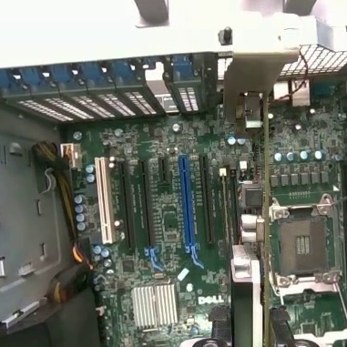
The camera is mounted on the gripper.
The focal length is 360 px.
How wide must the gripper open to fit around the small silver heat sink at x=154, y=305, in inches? Around 1.7in, I'd say.
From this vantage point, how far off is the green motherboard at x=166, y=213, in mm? I'd estimate 366mm.
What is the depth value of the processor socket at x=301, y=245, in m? Close to 0.370m.
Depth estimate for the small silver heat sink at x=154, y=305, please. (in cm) Approximately 36.7cm.
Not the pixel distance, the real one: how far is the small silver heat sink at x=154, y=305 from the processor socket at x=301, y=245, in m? It's about 0.163m.
